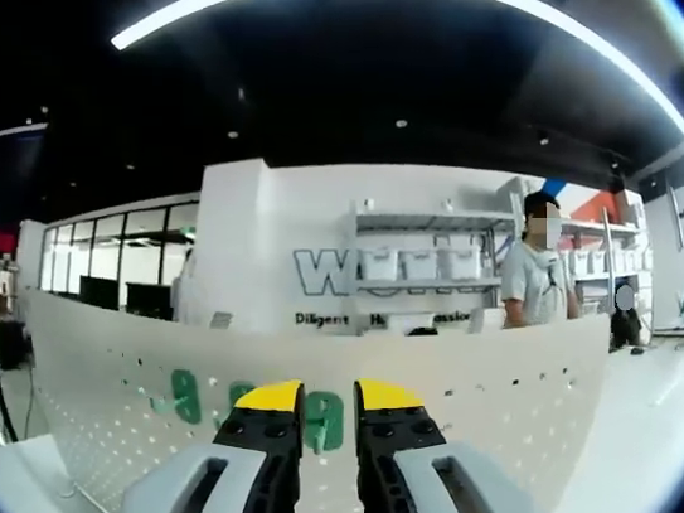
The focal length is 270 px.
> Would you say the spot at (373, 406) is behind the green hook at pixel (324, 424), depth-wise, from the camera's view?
No
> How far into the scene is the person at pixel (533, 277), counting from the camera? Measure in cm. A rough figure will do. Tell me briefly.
The distance from the camera to the person at pixel (533, 277) is 103cm.
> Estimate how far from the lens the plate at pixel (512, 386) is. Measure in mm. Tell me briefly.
The z-distance from the camera to the plate at pixel (512, 386) is 139mm.
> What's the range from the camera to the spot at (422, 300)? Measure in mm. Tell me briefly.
The depth of the spot at (422, 300) is 2518mm.
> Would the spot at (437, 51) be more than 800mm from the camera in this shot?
Yes
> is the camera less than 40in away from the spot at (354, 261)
No
